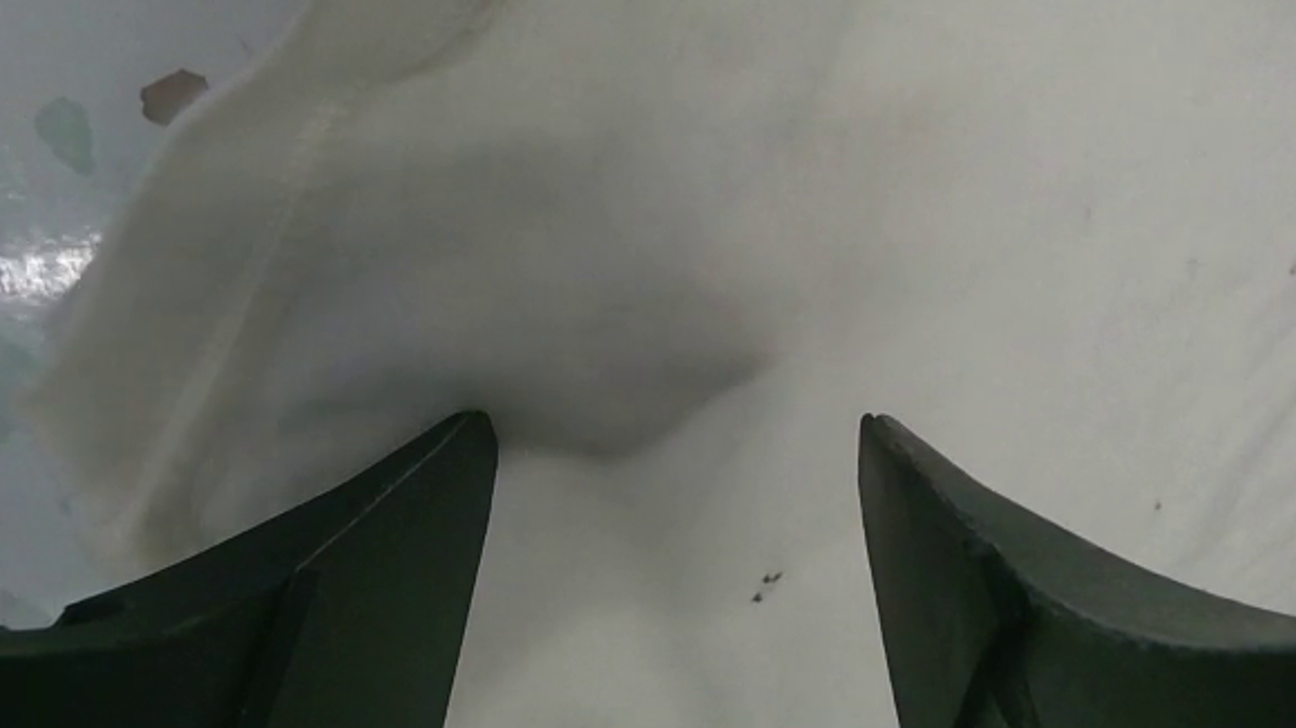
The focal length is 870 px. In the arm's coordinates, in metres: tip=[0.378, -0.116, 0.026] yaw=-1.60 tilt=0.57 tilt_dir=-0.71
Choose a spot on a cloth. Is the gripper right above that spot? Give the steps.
Cloth: at (734, 99)
Spot straight below the gripper: (641, 385)
Gap right in the picture ≈ 0.017 m
Gap up in the picture ≈ 0.053 m
Picture right, in the arm's axes = (cos(yaw), sin(yaw)) = (cos(-1.60), sin(-1.60)) = (-0.029, -1.000)
Picture up, in the arm's axes = (-sin(yaw), cos(yaw)) = (1.000, -0.029)
Move = gap right · picture right + gap up · picture up = 0.017 · (-0.029, -1.000) + 0.053 · (1.000, -0.029) = (0.053, -0.019) m
Target = tip + move = (0.378, -0.116) + (0.053, -0.019) = (0.431, -0.135) m
Length of the move = √(0.053² + (-0.019)²) = 0.056 m
Lined up (within 0.02 m)? 0.056 ≥ 0.02, so no
